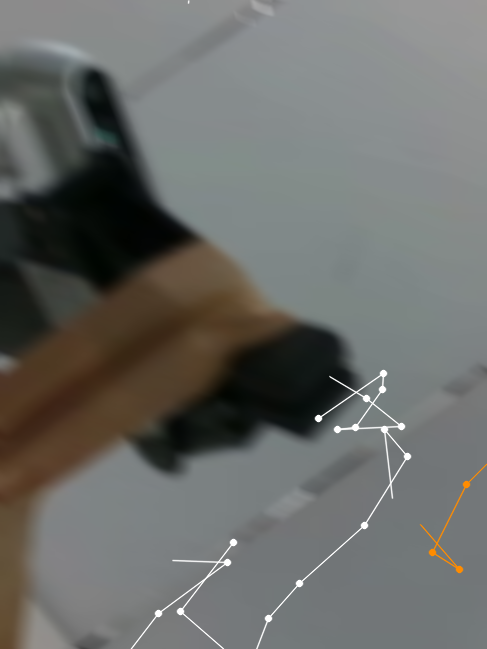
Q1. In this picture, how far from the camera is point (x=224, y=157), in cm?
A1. About 80.5 centimeters from the camera.

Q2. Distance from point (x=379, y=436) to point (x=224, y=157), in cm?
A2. ~30.6 centimeters

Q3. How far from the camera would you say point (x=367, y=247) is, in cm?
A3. 83.3 centimeters or so.

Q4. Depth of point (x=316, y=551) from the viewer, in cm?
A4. 78.9 centimeters.

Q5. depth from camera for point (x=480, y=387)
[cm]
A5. 85.6 centimeters from the camera.

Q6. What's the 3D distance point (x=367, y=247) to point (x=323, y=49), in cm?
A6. About 18.1 centimeters, straight-line.

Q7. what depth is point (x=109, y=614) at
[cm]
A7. 88.1 centimeters.

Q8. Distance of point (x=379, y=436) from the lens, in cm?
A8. Close to 87.1 centimeters.

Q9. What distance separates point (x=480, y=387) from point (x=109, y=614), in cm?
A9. roughly 41.7 centimeters

